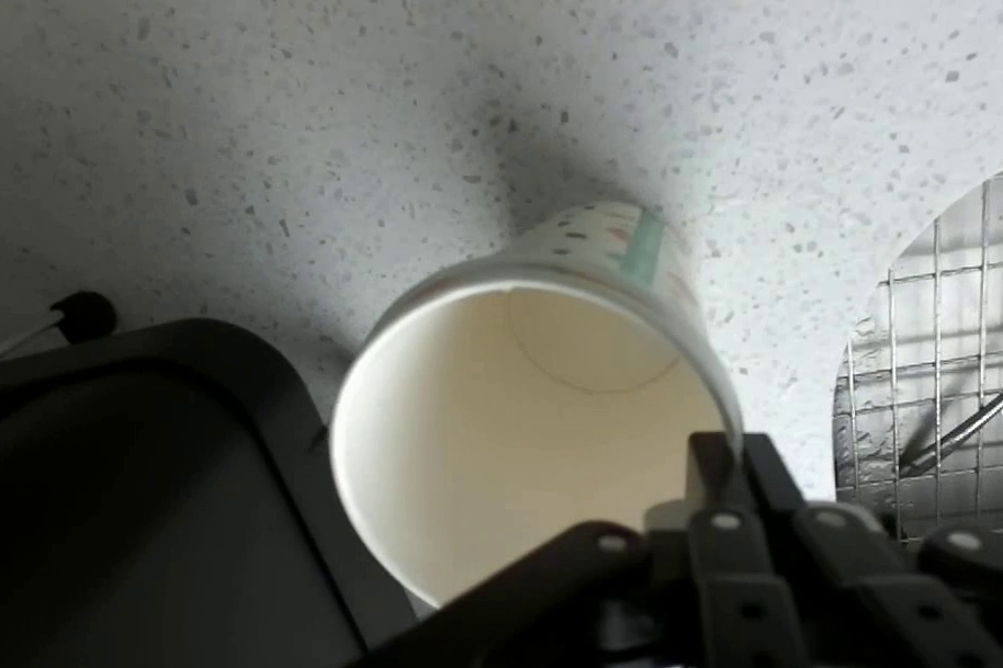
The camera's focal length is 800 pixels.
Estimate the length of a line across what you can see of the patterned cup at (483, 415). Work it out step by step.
True size ~ 8.3 cm
Opposite edges: (333, 473), (705, 330)
Size in the image = sqrt((705 - 333)**2 + (473 - 330)**2) = 399 px
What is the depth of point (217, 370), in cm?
21.7
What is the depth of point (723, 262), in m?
0.270
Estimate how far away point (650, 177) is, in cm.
25.9
